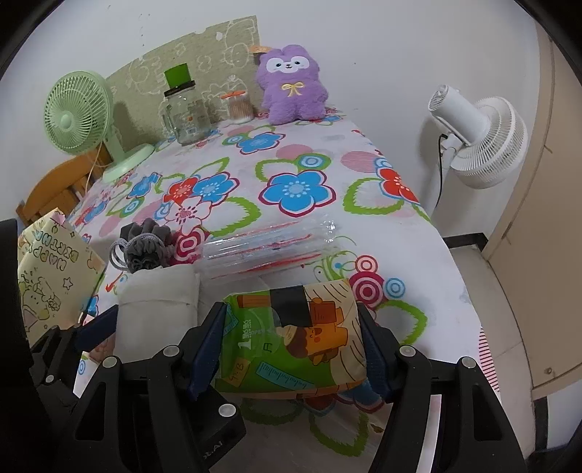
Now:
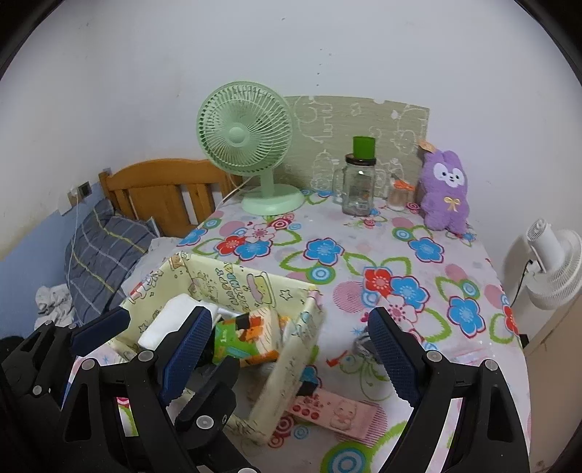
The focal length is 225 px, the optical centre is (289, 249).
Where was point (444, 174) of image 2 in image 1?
[278, 65]
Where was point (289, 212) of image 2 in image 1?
[135, 167]
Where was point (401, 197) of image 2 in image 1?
[239, 107]
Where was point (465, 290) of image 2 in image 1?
[303, 164]
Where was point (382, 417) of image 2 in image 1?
hidden
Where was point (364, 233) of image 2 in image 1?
[191, 154]
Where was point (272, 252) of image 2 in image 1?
[106, 206]
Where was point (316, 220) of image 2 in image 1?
[153, 163]
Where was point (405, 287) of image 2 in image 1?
[209, 185]
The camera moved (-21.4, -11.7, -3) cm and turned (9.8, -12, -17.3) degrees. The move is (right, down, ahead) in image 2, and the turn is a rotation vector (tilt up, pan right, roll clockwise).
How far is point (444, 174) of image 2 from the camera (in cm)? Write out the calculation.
Match in image 1: (278, 65)
Lens distortion: too large to triangulate
Estimated depth ~ 42.7 cm
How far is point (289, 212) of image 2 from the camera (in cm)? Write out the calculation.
Match in image 1: (135, 167)
Lens distortion: too large to triangulate
Estimated depth ~ 55.4 cm
